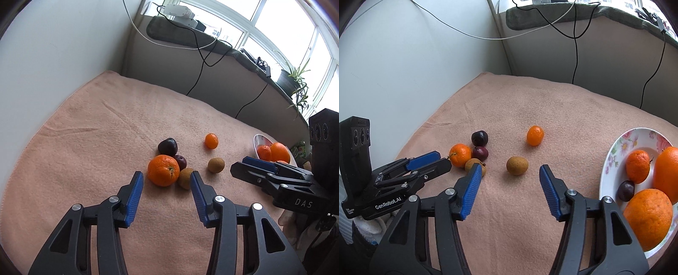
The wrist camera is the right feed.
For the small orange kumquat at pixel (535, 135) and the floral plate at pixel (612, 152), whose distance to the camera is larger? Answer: The small orange kumquat.
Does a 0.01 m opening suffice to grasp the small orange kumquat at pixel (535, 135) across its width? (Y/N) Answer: N.
